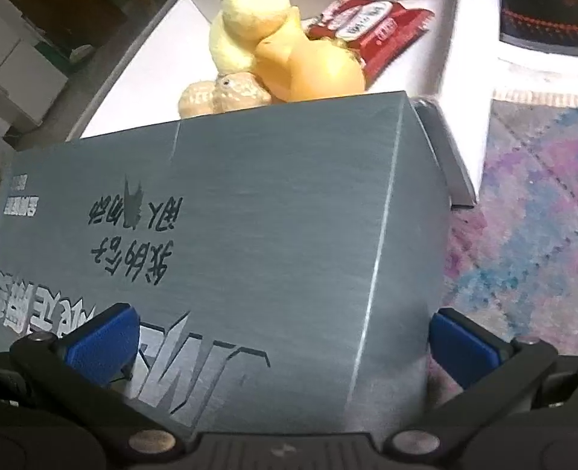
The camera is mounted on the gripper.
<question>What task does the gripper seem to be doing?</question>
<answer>Handling a dark grey box</answer>
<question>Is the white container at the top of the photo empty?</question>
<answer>No, there are yellow and red items in it.</answer>
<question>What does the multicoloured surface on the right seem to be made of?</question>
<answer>Fabric</answer>
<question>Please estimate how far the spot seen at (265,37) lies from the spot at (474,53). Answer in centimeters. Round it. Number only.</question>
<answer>16</answer>
